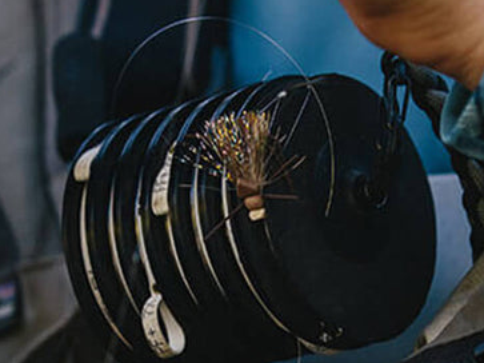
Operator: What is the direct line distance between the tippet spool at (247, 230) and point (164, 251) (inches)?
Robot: Around 1.4 inches
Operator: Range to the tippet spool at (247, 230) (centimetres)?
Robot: Around 41.8 centimetres
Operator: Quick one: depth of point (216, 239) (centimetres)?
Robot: Around 42.8 centimetres
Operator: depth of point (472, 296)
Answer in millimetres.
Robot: Around 423 millimetres
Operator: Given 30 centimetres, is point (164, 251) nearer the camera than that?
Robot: No
